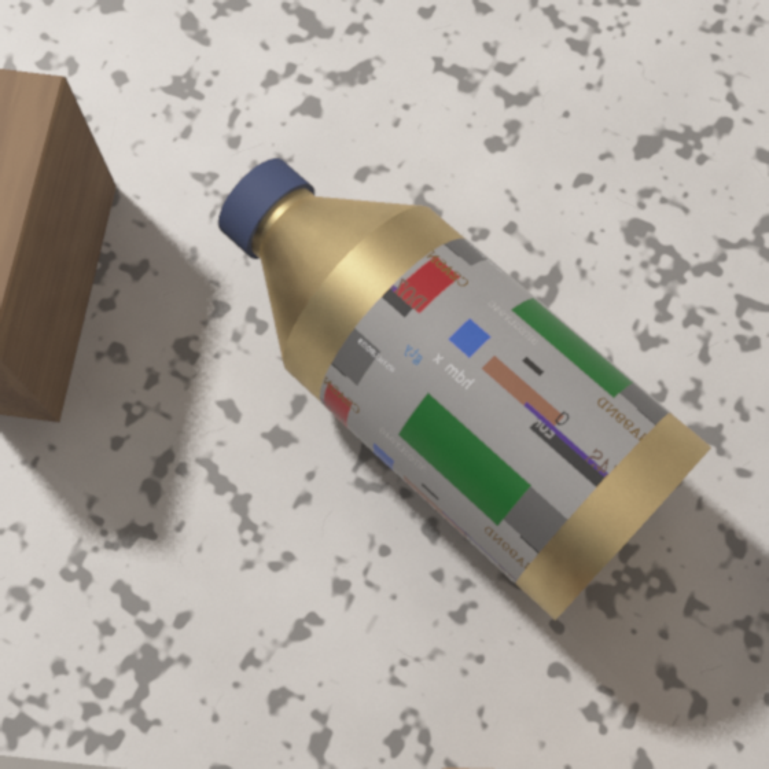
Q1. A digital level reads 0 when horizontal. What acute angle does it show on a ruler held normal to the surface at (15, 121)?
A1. 90 degrees

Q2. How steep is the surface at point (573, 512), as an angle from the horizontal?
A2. 28 degrees

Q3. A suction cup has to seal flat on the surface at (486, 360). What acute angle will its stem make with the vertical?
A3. 0 degrees

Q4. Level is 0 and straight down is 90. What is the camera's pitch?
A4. 71 degrees

